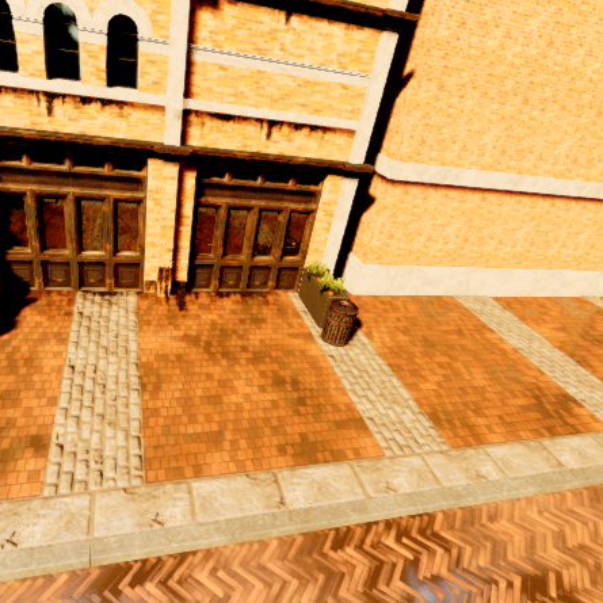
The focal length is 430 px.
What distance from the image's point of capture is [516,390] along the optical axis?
31.6 feet

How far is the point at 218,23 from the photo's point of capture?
744 cm

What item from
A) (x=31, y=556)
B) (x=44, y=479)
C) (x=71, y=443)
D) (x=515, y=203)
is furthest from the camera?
(x=515, y=203)

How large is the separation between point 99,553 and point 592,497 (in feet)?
24.7

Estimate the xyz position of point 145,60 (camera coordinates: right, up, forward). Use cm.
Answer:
(-278, 427, 731)

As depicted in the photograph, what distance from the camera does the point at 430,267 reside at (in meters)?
12.2

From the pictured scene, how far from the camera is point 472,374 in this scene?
9771mm

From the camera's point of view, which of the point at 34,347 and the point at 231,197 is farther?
the point at 231,197

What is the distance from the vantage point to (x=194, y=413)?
6962 mm

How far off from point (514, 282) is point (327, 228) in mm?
6528

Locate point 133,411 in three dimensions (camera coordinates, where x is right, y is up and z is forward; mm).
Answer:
(-2702, -1746, 6666)

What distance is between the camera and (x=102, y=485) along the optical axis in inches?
216

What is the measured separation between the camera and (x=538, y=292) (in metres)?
14.2

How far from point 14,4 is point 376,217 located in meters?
8.28

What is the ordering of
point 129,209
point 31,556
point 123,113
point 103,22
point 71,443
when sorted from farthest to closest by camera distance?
point 129,209, point 123,113, point 103,22, point 71,443, point 31,556

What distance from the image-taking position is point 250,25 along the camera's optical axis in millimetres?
7629

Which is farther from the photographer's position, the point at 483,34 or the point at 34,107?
the point at 483,34

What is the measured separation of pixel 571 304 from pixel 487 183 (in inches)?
219

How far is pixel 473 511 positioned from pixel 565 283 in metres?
10.1

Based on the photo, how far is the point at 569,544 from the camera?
6.78 metres

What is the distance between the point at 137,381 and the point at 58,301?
3068 mm

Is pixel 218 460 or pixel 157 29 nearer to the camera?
pixel 218 460

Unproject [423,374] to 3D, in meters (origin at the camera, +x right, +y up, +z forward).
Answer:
(2.45, -1.50, 9.37)
